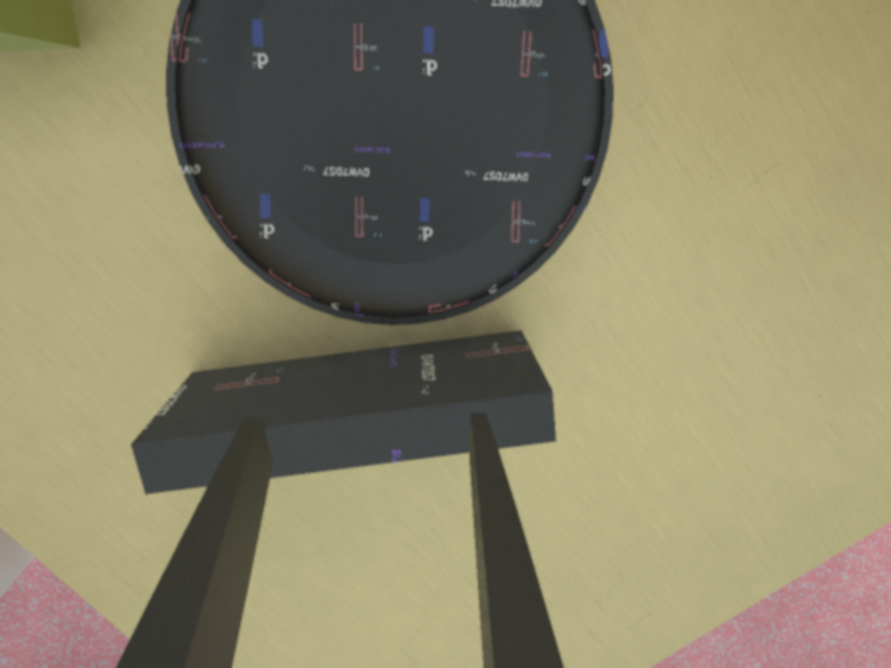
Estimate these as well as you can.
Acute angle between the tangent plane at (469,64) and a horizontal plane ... 0°
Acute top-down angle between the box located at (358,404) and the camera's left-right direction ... 7°
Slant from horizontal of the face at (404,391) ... 90°
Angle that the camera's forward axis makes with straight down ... 18°
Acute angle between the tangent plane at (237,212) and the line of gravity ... 60°
